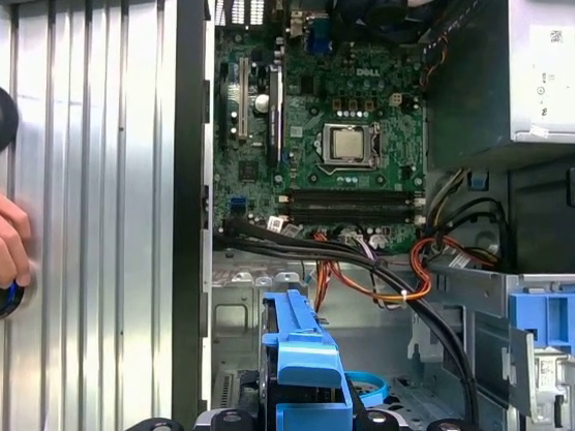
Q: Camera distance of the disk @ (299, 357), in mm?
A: 110
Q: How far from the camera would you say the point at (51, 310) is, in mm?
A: 431
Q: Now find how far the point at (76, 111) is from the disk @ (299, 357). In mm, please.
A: 440
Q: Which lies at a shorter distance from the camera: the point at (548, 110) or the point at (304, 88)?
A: point at (548, 110)
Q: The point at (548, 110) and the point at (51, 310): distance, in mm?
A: 511
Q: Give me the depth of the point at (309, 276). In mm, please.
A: 398
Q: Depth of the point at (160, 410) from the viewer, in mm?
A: 436
